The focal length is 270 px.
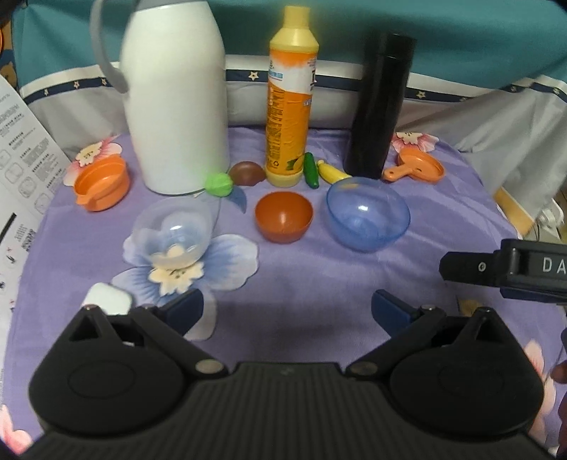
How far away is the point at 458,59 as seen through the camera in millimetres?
287

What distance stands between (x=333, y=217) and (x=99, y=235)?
0.303 meters

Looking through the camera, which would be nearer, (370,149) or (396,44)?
(396,44)

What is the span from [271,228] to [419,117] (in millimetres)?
362

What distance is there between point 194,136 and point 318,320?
0.257 meters

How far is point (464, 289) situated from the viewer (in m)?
0.268

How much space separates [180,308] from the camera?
4.47 inches

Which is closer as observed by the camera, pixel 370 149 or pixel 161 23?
pixel 161 23

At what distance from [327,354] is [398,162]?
35.0 centimetres

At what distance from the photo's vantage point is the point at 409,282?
0.276m

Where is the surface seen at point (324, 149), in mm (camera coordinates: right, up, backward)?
(66, 134, -438)

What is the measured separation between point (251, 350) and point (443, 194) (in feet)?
1.229

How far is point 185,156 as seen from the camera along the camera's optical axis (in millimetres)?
313

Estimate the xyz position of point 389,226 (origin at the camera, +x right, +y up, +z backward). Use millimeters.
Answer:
(132, 1, -321)

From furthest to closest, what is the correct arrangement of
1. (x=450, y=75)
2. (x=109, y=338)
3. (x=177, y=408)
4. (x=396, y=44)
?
(x=450, y=75)
(x=396, y=44)
(x=109, y=338)
(x=177, y=408)

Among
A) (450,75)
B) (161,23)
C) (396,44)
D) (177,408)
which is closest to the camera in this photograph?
(177,408)

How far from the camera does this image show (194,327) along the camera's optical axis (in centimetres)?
22.9

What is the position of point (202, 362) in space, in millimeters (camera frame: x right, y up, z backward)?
(-23, -37, -62)

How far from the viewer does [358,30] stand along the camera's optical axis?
277mm

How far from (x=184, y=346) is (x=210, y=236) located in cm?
21.7

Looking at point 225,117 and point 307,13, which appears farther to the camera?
point 225,117

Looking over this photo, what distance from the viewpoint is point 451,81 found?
322 mm

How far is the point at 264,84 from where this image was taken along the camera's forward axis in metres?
0.381
